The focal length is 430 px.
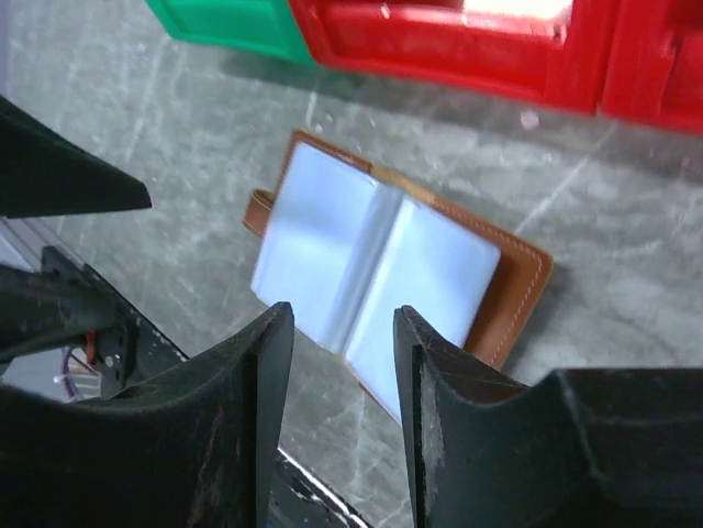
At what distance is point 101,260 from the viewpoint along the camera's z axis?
41.0 centimetres

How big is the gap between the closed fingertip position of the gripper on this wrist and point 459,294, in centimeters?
4.8

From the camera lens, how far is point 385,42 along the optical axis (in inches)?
6.34

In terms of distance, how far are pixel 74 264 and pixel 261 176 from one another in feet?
0.996

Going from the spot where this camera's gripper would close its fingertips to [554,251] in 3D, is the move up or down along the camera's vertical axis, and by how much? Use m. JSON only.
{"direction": "up", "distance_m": 0.021}

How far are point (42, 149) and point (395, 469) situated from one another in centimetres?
23.0

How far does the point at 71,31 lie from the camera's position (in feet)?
1.328

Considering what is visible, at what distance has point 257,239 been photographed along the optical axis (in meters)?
0.273

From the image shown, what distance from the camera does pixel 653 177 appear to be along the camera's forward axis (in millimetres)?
149

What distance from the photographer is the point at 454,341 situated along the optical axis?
171mm

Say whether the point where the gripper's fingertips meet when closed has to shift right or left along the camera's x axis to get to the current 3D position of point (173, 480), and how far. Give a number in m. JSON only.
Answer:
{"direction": "left", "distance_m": 0.024}

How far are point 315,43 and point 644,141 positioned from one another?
0.131 m

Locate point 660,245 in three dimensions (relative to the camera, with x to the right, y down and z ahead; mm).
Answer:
(105, -5, 149)

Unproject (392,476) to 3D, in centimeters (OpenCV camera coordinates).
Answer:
(1.7, 11.4, 22.7)

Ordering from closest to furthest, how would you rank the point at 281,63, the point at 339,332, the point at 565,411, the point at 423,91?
1. the point at 565,411
2. the point at 423,91
3. the point at 339,332
4. the point at 281,63

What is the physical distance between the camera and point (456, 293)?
0.172 meters

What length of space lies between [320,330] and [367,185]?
8.2cm

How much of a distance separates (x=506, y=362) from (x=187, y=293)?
24.1 cm

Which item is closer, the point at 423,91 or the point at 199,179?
the point at 423,91

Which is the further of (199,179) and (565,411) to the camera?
(199,179)

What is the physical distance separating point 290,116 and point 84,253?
0.312m

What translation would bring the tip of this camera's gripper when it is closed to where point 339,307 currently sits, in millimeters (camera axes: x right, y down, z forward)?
(-7, 7, 74)

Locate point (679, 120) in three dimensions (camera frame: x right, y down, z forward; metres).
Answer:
(0.087, -0.038, 0.116)

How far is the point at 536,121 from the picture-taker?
0.557 feet

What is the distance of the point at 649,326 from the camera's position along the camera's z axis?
153 millimetres

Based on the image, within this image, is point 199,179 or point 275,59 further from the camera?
point 199,179

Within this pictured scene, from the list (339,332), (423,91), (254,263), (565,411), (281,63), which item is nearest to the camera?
(565,411)
